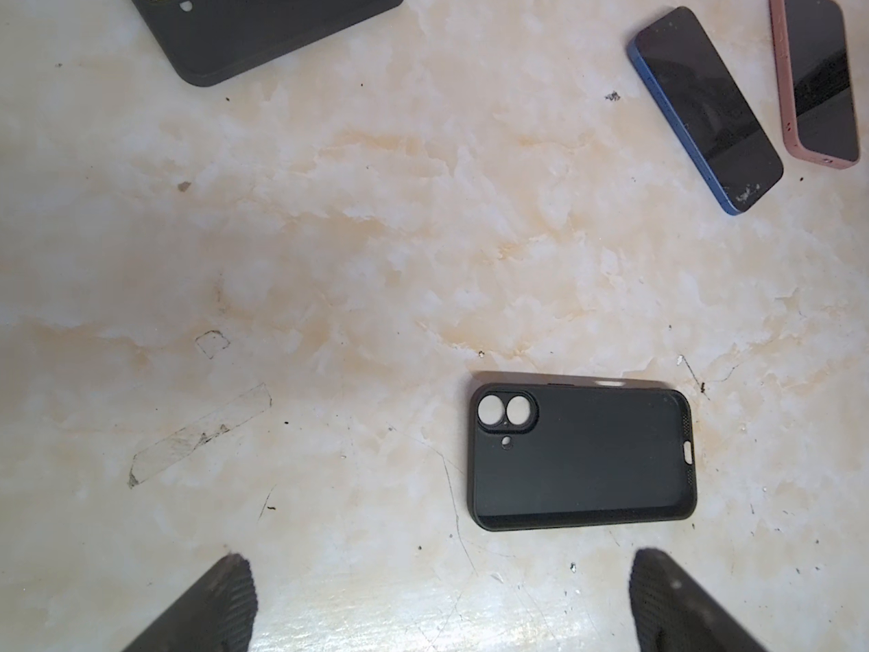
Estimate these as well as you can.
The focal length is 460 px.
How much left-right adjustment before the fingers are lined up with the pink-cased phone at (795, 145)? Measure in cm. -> Right 29.0cm.
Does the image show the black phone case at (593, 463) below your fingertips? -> No.
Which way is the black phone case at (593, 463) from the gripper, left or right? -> Right.
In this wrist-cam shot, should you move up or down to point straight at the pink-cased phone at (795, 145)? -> Up.
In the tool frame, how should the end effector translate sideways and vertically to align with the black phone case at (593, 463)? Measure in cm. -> Right 9.5cm; down 10.6cm.
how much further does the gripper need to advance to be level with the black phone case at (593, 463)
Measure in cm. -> 14.8cm.
